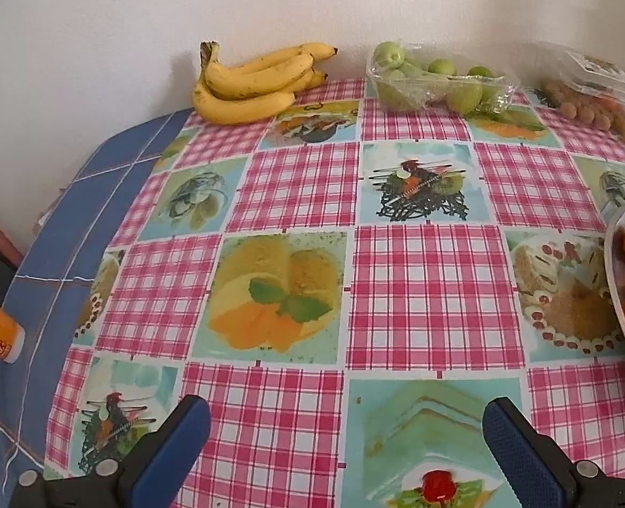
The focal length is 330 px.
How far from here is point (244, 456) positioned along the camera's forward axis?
0.588 ft

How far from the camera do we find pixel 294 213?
30.3 cm

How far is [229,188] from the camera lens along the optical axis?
351 mm

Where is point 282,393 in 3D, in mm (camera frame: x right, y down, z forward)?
(-21, 91, 202)

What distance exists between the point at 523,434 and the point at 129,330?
0.303 metres

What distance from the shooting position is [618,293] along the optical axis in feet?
0.592

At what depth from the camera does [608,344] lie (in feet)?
0.534

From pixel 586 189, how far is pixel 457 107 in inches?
7.10

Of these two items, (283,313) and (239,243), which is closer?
(283,313)

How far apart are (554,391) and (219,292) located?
0.265m

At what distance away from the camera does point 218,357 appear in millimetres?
229

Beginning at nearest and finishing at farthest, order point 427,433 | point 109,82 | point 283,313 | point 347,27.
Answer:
1. point 427,433
2. point 283,313
3. point 347,27
4. point 109,82

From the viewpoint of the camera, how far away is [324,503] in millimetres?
152

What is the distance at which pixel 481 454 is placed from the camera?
0.148 metres

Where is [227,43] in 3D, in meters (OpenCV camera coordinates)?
(-0.147, -0.354, 0.455)

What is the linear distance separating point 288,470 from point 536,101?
21.57 inches

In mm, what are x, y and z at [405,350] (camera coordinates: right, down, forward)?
(61, 63, 202)

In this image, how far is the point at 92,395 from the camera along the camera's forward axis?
0.756ft

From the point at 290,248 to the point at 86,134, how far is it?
2.220ft

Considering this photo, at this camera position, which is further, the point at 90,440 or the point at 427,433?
the point at 90,440

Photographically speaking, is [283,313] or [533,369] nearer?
[533,369]

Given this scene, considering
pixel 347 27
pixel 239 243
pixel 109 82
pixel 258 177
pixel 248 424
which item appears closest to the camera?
pixel 248 424

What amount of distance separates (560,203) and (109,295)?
0.464 meters
